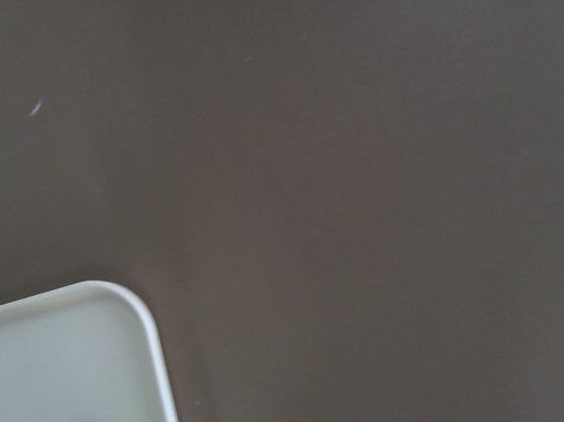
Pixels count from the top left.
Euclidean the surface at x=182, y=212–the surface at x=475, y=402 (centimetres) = 16.8
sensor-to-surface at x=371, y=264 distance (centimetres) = 24.4
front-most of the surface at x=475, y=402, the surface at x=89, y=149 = surface at x=475, y=402
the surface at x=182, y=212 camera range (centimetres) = 26.7
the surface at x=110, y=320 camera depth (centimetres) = 27.7
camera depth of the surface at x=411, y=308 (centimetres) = 23.9
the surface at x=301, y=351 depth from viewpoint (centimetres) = 25.2
